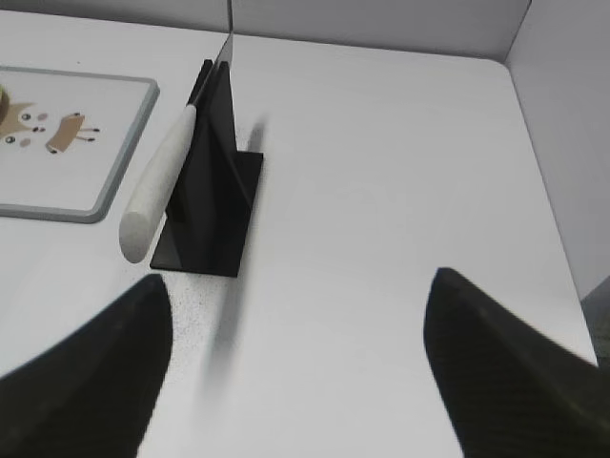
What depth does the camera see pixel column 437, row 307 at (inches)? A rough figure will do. 4
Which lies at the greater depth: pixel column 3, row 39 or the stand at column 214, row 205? pixel column 3, row 39
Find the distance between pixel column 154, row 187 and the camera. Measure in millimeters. 280
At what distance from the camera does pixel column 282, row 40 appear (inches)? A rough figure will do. 26
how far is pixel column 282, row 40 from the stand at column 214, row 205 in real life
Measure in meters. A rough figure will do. 0.33
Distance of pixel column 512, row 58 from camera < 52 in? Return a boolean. true
